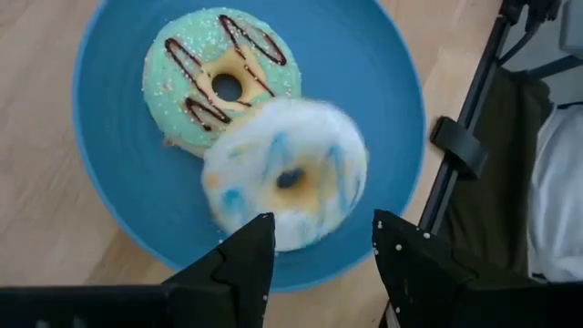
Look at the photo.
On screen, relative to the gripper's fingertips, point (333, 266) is lower.
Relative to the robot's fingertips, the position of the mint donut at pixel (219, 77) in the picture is higher.
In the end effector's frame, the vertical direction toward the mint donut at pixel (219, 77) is up.
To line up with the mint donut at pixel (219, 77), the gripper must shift left.
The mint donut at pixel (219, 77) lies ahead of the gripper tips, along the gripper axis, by 3 in.
